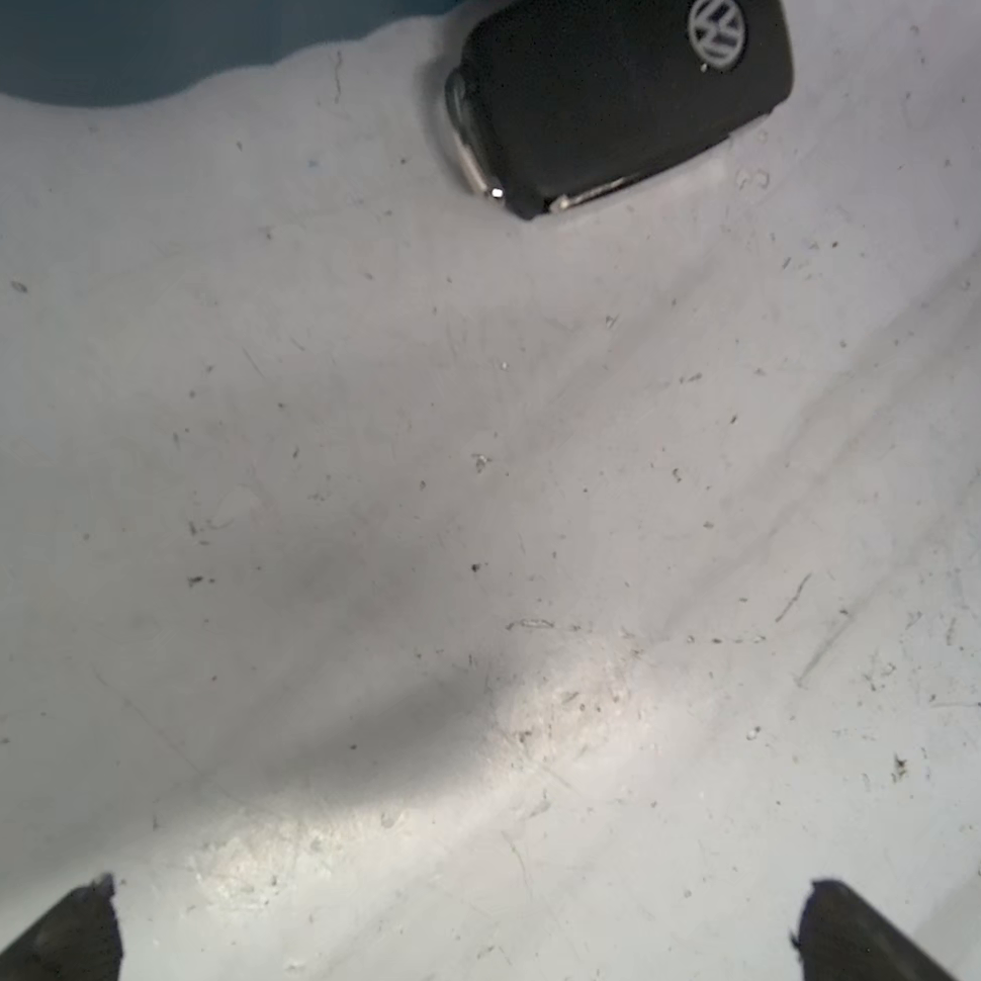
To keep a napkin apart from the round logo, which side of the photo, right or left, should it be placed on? Left
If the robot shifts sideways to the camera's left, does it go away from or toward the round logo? Away from
